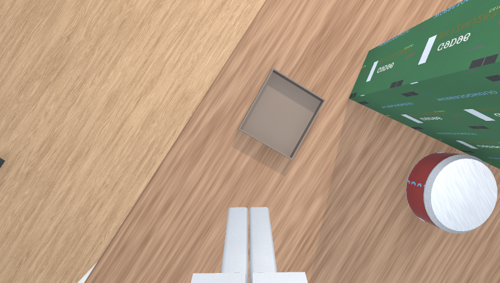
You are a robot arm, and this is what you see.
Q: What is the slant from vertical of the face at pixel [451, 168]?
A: 90 deg
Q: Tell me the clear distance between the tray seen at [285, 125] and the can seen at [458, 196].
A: 130 millimetres
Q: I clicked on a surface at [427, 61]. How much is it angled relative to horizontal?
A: 90 deg
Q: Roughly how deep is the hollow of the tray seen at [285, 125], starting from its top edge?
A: 9 millimetres
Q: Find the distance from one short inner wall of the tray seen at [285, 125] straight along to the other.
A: 70 millimetres
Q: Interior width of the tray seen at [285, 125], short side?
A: 63 millimetres
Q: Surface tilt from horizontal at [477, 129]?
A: 90 deg
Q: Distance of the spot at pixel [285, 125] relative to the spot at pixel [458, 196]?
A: 194 millimetres
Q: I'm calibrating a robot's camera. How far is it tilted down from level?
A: 83 deg
